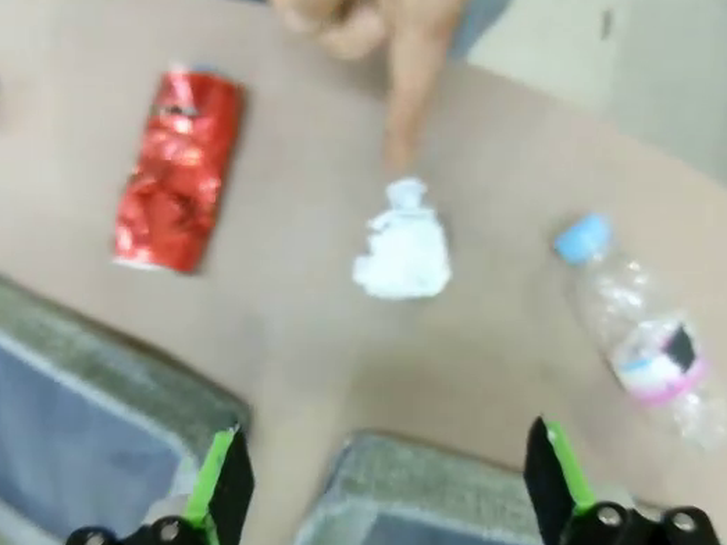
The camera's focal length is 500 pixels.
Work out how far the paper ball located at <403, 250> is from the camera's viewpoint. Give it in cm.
Around 27.9 cm.
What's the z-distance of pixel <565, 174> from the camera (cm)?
Around 30.6 cm.
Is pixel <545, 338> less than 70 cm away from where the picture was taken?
Yes.
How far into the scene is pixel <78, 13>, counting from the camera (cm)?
Around 33.6 cm.
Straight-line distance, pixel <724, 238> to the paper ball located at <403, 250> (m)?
Around 0.233 m.
